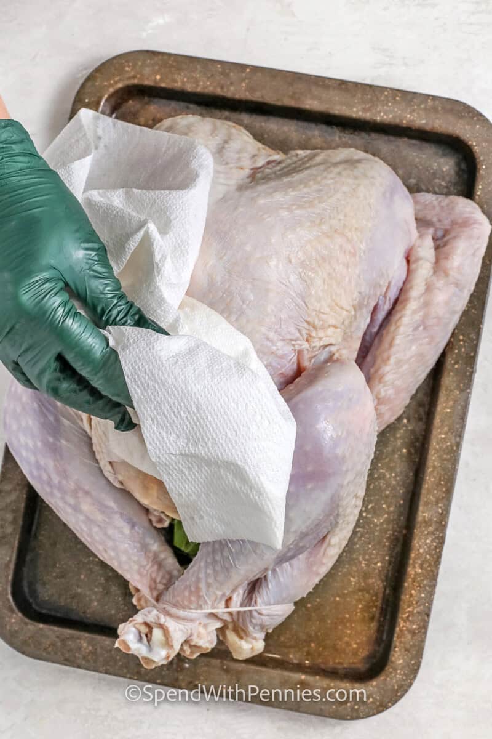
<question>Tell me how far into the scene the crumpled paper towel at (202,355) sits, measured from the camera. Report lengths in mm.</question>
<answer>613</answer>
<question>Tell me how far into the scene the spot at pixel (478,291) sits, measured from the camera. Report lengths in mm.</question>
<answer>792</answer>
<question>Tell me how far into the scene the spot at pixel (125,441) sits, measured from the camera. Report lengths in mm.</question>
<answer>669</answer>
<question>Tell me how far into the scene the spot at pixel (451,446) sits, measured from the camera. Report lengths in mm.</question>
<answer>780</answer>
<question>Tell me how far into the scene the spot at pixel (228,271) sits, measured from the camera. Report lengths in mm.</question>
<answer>689</answer>
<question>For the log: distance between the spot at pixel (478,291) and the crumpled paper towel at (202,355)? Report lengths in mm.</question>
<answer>265</answer>
